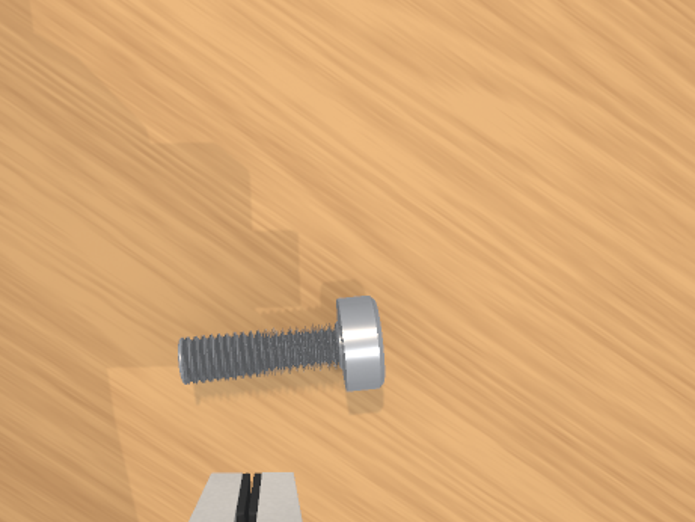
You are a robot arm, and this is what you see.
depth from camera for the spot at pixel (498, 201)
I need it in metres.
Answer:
It's about 0.253 m away.
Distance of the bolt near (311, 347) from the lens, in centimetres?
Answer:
Depth: 23.1 cm.
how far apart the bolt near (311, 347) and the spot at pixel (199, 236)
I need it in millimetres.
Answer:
The distance is about 55 mm.
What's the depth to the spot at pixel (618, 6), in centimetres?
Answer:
Depth: 25.1 cm.
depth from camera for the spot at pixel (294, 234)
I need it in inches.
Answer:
9.8 in, roughly.
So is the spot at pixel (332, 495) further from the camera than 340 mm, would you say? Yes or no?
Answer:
No
